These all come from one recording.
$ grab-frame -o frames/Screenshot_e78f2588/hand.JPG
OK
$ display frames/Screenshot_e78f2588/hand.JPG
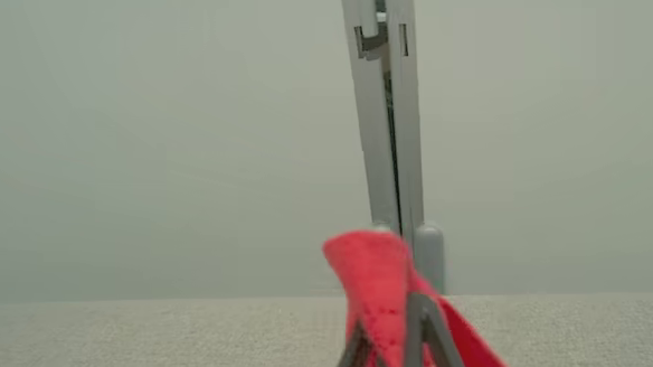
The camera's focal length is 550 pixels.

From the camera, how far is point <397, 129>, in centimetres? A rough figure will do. The depth is 71 cm.
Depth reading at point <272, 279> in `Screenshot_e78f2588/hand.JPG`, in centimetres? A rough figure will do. Around 86 cm.
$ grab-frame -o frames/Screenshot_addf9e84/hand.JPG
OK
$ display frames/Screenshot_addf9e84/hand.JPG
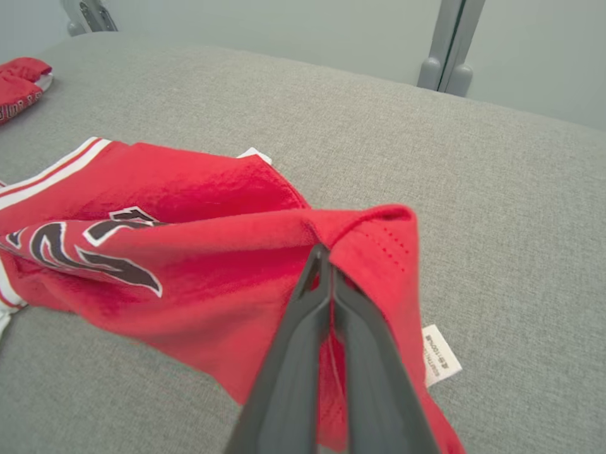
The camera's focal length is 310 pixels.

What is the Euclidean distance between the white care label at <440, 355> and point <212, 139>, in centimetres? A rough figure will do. Estimated: 28 cm.
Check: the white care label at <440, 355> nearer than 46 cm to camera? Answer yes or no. yes
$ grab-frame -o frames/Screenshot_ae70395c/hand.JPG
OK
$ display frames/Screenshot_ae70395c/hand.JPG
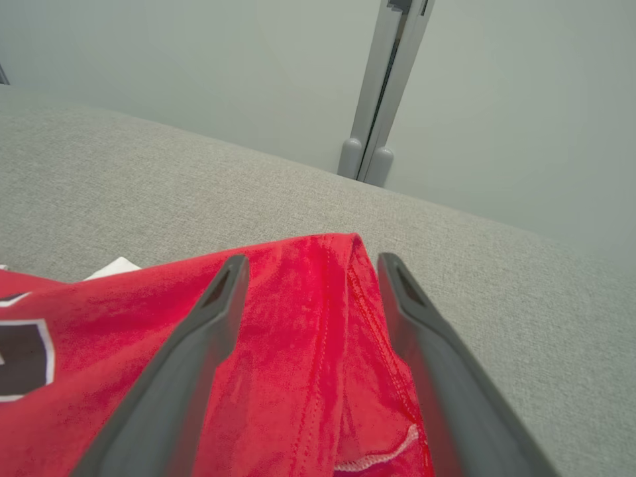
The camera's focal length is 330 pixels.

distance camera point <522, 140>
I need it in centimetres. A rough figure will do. I'd say 59 cm.
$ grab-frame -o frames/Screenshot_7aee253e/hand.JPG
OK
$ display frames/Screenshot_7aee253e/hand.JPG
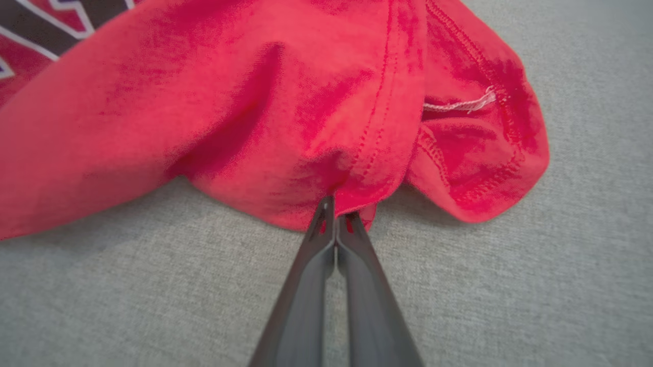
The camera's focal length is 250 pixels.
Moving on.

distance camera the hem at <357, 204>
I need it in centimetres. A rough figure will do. The camera is 9 cm from the hem at <357, 204>.
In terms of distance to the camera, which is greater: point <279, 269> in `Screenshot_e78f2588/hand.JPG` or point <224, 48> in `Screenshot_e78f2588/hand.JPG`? Point <279, 269> in `Screenshot_e78f2588/hand.JPG`, it's more distant.
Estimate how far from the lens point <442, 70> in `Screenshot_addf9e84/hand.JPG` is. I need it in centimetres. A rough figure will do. About 65 cm.
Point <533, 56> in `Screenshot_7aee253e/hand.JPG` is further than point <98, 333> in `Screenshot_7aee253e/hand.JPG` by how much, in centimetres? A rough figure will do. Around 7 cm deeper.
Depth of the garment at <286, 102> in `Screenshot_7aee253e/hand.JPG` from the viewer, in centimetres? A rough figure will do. The garment at <286, 102> in `Screenshot_7aee253e/hand.JPG` sits about 9 cm away.
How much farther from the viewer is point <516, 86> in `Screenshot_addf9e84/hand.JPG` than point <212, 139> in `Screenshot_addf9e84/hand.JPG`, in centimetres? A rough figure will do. Close to 28 cm.
